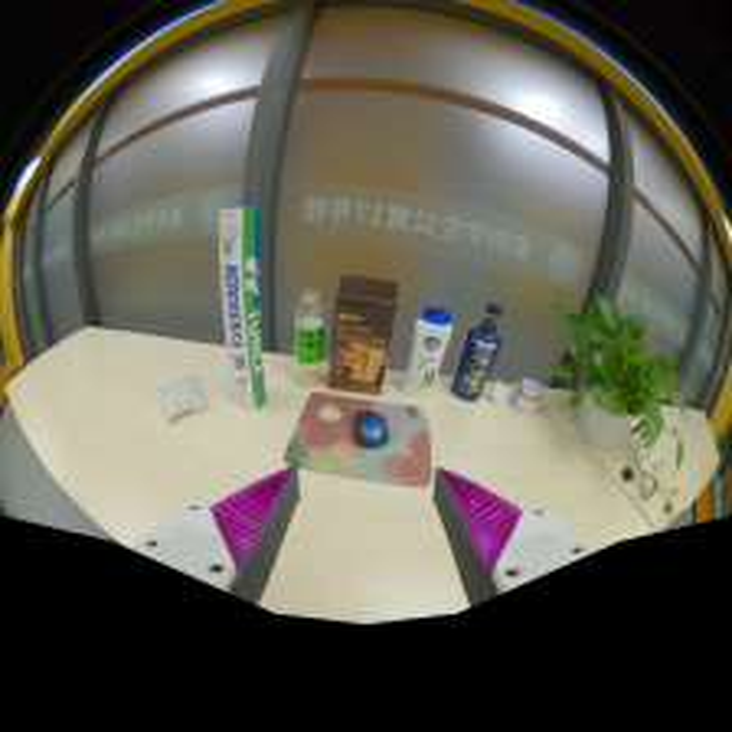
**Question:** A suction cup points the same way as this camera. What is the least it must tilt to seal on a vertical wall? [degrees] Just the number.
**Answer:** 33

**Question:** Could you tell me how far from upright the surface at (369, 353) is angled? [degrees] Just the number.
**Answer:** 0

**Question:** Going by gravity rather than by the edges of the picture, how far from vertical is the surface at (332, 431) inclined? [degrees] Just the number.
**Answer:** 88

